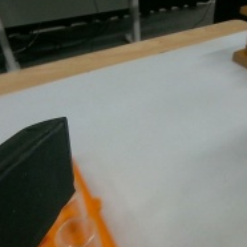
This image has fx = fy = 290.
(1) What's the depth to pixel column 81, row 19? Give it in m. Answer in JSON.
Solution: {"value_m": 2.184}
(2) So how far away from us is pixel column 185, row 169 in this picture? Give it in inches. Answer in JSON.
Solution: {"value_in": 10.8}
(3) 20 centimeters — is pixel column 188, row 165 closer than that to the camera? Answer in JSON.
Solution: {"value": false}
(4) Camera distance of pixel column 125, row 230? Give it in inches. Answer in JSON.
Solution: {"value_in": 9.2}
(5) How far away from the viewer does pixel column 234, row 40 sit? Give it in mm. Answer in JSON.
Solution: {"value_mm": 493}
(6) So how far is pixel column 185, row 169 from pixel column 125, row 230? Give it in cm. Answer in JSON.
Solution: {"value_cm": 8.1}
